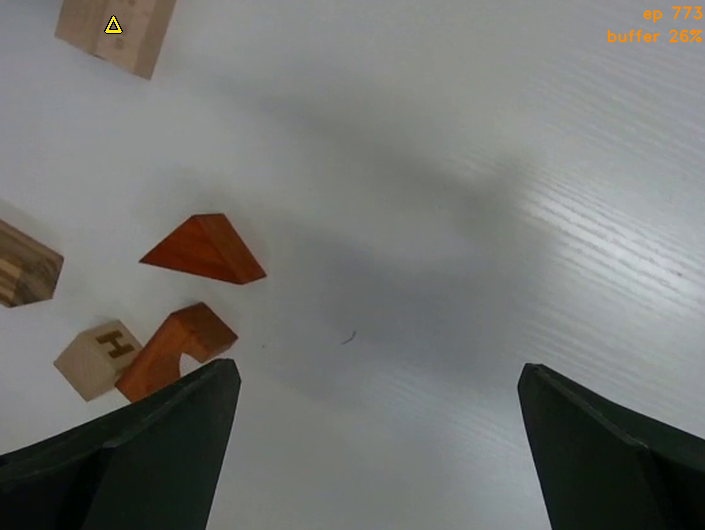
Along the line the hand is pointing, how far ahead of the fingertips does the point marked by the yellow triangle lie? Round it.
Roughly 19 centimetres ahead of the tips.
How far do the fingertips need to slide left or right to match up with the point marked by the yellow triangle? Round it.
Something like 13 centimetres left.
